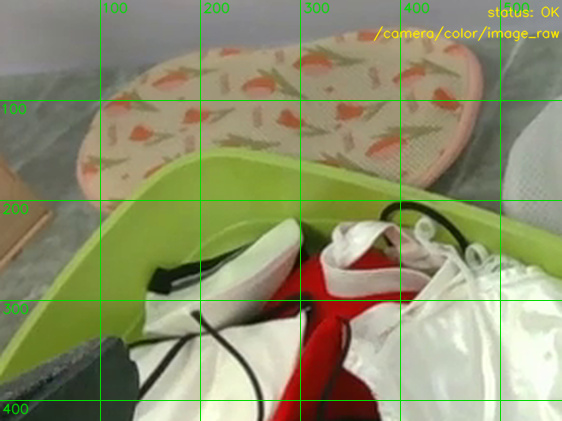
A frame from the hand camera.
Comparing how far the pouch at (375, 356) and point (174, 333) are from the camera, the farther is point (174, 333).
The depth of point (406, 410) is 0.41 m.
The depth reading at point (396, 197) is 0.51 m.
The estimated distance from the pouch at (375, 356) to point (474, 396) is 0.06 m.
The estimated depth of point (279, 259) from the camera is 0.52 m.
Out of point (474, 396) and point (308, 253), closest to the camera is point (474, 396).
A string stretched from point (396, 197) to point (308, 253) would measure 0.09 m.
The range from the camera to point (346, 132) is 0.61 m.
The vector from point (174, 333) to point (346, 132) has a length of 0.20 m.
